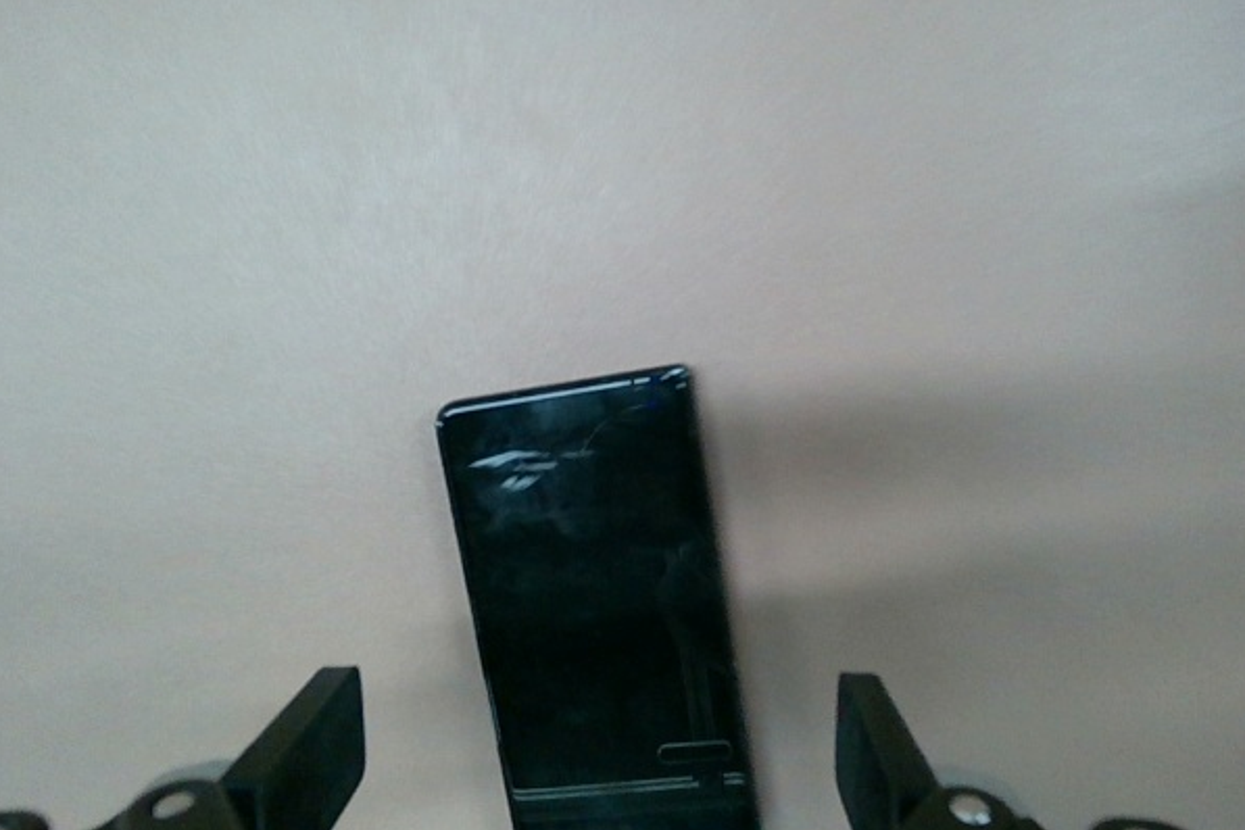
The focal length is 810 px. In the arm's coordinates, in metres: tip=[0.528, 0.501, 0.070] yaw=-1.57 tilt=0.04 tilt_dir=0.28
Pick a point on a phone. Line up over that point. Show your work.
Phone: pixel (605, 626)
Going straight down, the gripper lands at: (622, 588)
Offset right in the image ~ -0.005 m
Offset up in the image ~ -0.012 m
Image right, in the arm's axes = (cos(yaw), sin(yaw)) = (cos(-1.57), sin(-1.57)) = (0.001, -1.000)
Image up, in the arm's axes = (-sin(yaw), cos(yaw)) = (1.000, 0.001)
Move = offset right * image right + offset up * image up = -0.005 * (0.001, -1.000) + (-0.012) * (1.000, 0.001) = (-0.012, 0.005) m
Goal = tip + move = (0.528, 0.501) + (-0.012, 0.005) = (0.516, 0.506) m
Distance to move = sqrt((-0.012)**2 + 0.005**2) = 0.013 m
Lined up before moving (within 0.02 m)? 0.013 < 0.02, so yes
